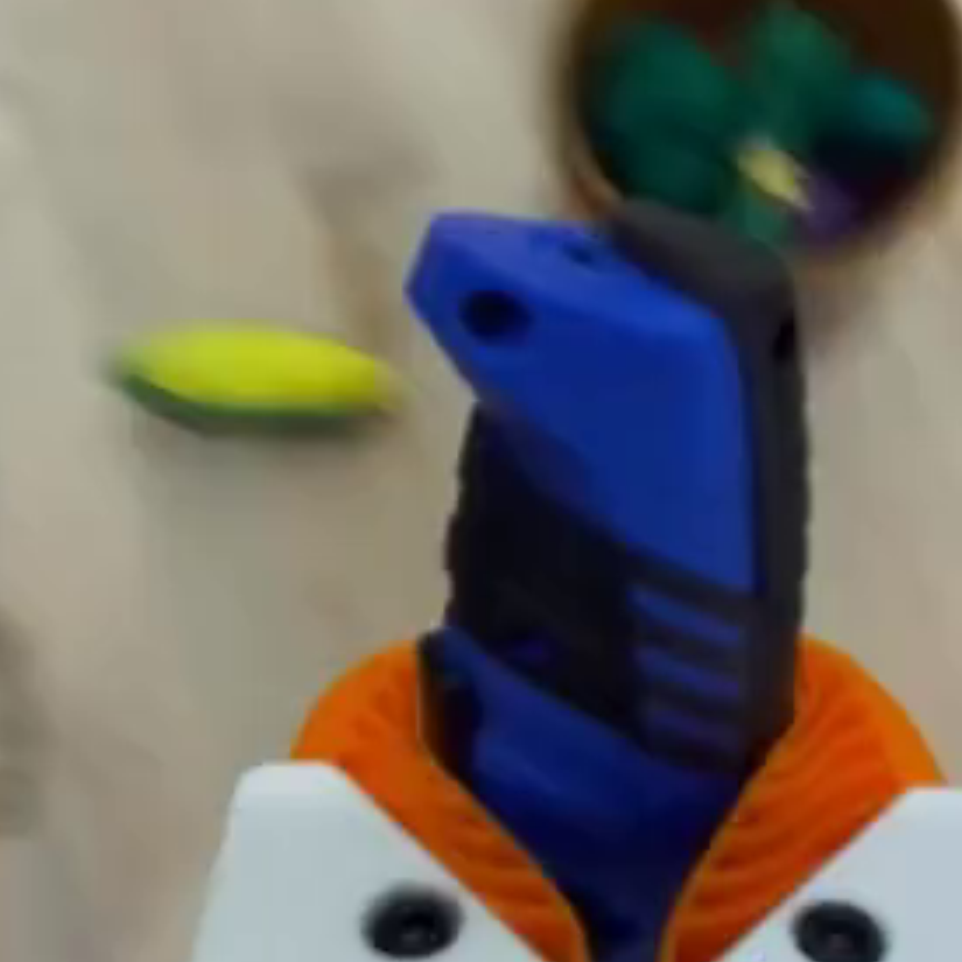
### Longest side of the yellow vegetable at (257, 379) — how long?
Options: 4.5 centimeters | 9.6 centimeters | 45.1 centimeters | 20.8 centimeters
9.6 centimeters

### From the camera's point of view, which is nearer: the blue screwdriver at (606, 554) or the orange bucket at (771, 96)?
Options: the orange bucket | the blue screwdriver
the blue screwdriver

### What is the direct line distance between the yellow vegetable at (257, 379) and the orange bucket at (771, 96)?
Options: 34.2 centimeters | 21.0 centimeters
21.0 centimeters

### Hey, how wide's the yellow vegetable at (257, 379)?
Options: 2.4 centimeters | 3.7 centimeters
3.7 centimeters

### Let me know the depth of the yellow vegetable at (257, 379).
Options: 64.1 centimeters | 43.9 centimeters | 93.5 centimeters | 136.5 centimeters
43.9 centimeters

